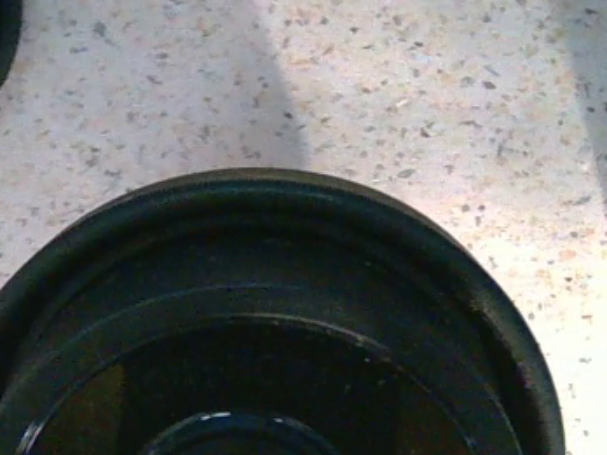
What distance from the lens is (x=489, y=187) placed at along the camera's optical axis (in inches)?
8.19

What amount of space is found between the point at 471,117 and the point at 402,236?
12.7cm

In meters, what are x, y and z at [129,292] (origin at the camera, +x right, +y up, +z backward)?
(-0.020, -0.007, -0.076)

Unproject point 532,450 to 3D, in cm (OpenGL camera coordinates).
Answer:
(3.2, -3.1, -9.5)

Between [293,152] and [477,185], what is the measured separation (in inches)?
2.17

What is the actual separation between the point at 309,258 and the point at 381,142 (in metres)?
0.128

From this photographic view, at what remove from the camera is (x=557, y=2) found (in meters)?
0.200

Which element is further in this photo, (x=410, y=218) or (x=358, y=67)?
(x=358, y=67)

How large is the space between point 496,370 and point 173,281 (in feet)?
0.153

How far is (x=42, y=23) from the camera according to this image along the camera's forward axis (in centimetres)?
19.5

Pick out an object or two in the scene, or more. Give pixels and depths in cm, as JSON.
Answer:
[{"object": "black lid", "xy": [253, 407], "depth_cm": 7.6}]

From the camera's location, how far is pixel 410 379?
77 millimetres

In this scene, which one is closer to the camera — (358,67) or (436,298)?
(436,298)

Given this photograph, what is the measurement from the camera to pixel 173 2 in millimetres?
196

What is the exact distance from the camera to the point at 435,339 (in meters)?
0.078

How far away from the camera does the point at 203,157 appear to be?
0.203 meters

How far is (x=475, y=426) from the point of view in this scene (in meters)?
0.078

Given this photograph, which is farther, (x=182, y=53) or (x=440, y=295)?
(x=182, y=53)
